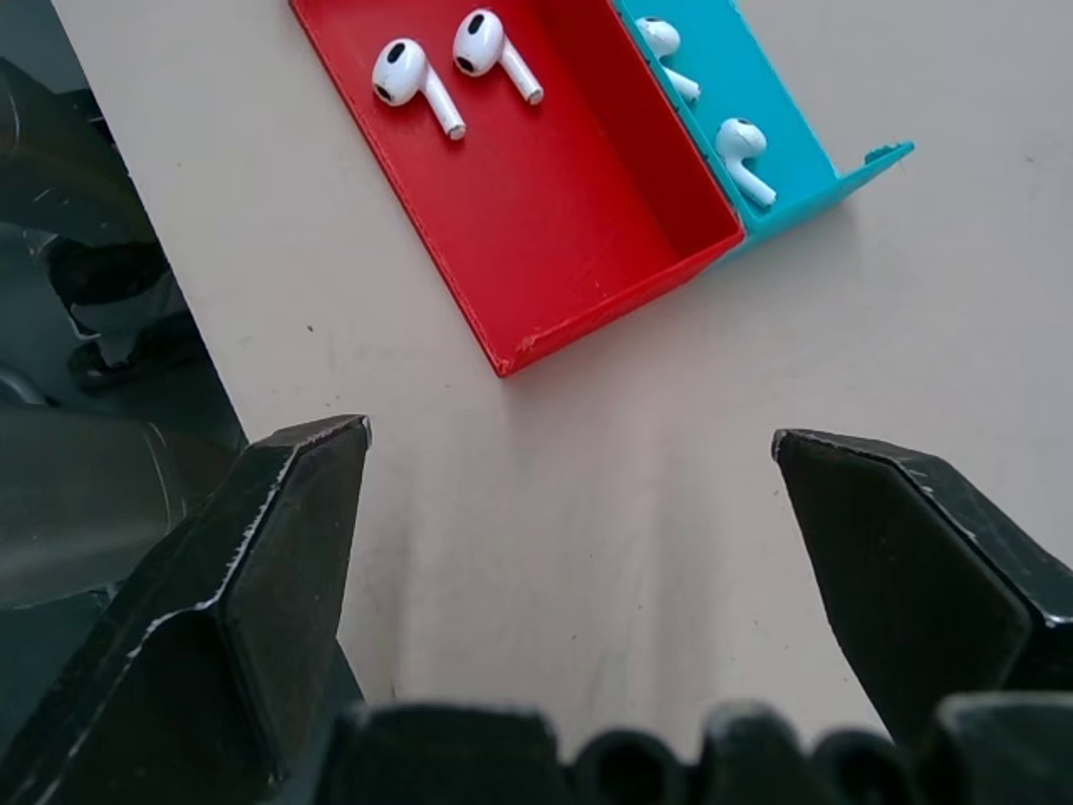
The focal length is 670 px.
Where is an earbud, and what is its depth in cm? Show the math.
Location: (482, 46)
Edges: (476, 76), (517, 50)
Size in the image = √((517 − 476)² + (76 − 50)²) = 49 px
Actual size ≈ 1.5 cm
Depth = focal length × actual size / size in the image = 670 × 1.5 / 49 = 20.5 cm
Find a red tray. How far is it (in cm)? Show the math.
Location: (579, 205)
Edges: (396, 192), (640, 56)
Size in the image = √((640 − 396)² + (192 − 56)²) = 279 px
Actual size ≈ 7.9 cm
Depth = focal length × actual size / size in the image = 670 × 7.9 / 279 = 19.0 cm
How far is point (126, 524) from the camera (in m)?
0.323
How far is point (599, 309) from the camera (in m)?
0.164
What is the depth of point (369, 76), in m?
0.195
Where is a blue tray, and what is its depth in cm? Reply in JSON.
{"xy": [721, 54], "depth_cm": 22.9}
